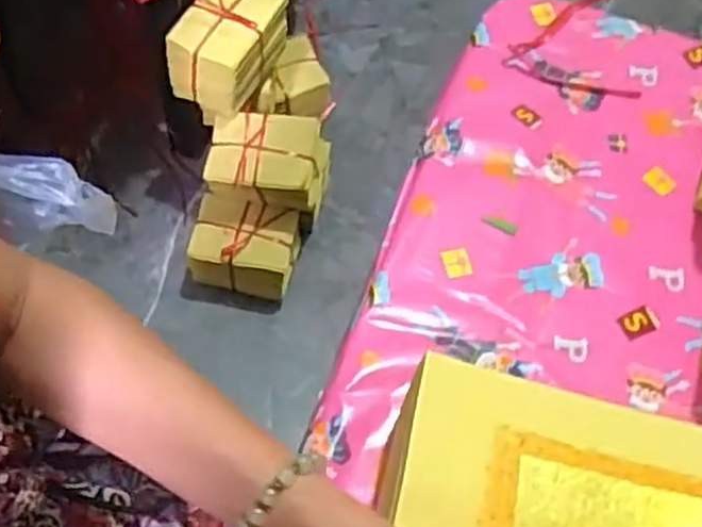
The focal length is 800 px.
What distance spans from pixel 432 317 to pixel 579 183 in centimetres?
15.5

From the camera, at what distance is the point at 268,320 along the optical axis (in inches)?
53.06

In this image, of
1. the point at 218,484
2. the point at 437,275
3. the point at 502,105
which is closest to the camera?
the point at 218,484

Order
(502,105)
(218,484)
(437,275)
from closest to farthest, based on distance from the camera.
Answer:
(218,484) < (437,275) < (502,105)

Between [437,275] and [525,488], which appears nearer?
[525,488]

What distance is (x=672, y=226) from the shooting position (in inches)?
23.34

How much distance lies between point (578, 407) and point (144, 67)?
4.004 feet

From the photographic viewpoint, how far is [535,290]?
56.0cm

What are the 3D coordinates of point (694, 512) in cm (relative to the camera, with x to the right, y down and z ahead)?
(17.2, 12.6, 41.7)

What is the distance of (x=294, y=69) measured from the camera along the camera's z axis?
1.45 m

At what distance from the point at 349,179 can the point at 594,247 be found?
923 millimetres

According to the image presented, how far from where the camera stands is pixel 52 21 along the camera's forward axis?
4.806ft

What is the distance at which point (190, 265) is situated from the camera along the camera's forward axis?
1350 millimetres

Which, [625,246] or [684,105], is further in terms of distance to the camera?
[684,105]

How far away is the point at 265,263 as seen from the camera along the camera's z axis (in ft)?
4.15

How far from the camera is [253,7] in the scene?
1178 mm

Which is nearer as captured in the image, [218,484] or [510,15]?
[218,484]

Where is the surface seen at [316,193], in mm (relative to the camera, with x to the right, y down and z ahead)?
(-59, -111, 1293)

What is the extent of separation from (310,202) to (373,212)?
8.51 inches

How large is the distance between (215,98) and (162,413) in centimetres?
93.1

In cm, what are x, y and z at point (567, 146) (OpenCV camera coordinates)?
(15.8, -8.6, 61.5)

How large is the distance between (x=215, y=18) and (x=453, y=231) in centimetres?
73.3

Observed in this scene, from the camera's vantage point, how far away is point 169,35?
1.15 metres
